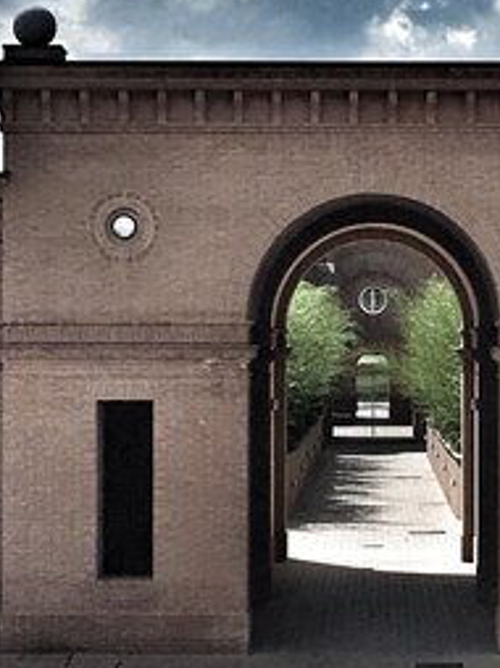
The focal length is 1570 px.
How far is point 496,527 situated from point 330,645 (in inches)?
129

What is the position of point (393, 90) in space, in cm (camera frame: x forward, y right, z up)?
(2107, 193, 328)

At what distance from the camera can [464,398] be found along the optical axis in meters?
30.8

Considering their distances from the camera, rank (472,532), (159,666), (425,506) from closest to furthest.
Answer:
(159,666)
(472,532)
(425,506)

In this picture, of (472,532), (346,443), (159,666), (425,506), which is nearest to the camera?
(159,666)

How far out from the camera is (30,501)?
21500 millimetres

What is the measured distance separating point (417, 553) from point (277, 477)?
3646 mm

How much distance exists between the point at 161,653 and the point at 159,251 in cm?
544

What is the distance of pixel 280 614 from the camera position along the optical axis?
23998 millimetres

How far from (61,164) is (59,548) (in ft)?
17.1

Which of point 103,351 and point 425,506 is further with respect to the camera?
point 425,506

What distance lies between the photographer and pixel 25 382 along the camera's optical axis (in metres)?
21.6

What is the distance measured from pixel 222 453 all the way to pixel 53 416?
2335 mm

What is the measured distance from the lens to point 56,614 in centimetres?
2148

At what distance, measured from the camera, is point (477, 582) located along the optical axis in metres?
25.3

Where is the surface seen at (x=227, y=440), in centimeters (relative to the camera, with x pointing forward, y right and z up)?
(2135, -30, -144)

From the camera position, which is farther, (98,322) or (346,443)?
(346,443)

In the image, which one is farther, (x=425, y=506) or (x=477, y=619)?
(x=425, y=506)

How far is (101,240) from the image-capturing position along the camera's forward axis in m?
21.6

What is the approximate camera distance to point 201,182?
2151 centimetres

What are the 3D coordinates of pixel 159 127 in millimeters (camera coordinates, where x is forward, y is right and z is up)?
(21500, -1223, 2806)

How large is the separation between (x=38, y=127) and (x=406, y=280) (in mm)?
51124

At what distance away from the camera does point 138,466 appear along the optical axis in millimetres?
25303
